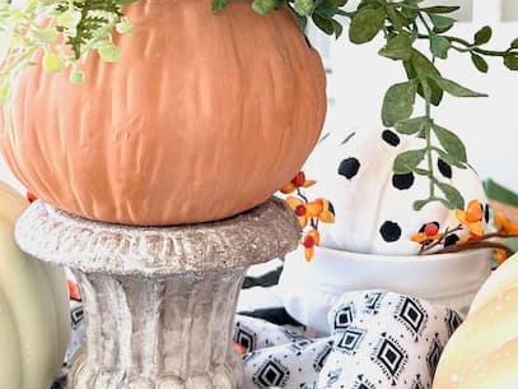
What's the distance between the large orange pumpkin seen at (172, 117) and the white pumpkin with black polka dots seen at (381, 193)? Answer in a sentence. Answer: My estimate is 0.26 m.
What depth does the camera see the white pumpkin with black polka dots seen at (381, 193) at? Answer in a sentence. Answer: It's about 1.50 m away.
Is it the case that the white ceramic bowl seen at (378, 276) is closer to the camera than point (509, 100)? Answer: Yes.
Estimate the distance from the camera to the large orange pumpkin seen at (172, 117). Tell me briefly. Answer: About 1.31 m from the camera.
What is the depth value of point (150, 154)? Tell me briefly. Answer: Estimated at 1.31 m.
